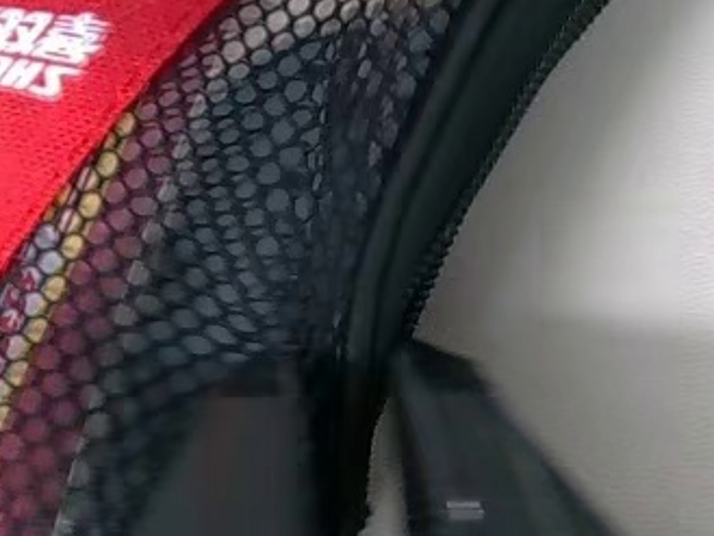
the black-and-red fabric case at pixel (113, 163) range from camera: 4.3in.
the spot at pixel (289, 9) → the white logo at pixel (14, 46) length: 1.6in.
estimated depth of the tan-and-red wooden paddle handle at pixel (79, 296): 4.0in.
straight-line distance the black-and-red fabric case at pixel (113, 163) to the tan-and-red wooden paddle handle at pixel (79, 296): 0.7in.
depth reading for the spot at pixel (72, 144): 4.3in.
est. distance the spot at pixel (597, 244) to the spot at pixel (55, 476): 3.2in.
camera-to-spot at pixel (55, 476) distance: 3.7in.
the spot at pixel (72, 144)–the spot at pixel (428, 3) distance: 1.9in.
